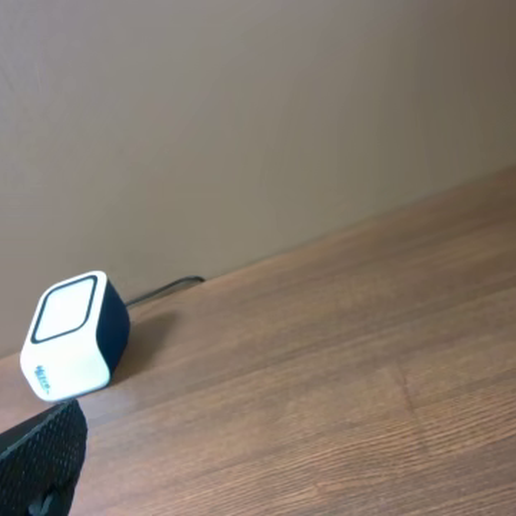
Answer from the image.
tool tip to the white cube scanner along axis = 31 cm
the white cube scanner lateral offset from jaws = 24 cm left
